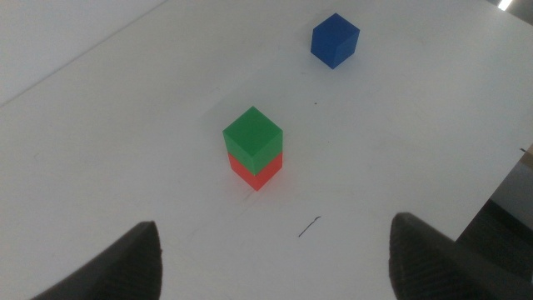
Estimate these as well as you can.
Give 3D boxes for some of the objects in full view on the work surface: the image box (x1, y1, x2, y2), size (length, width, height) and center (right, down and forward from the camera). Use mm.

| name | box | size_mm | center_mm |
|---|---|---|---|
| blue cube | [311, 13, 360, 69] | [57, 52, 62] | [107, -164, 601] |

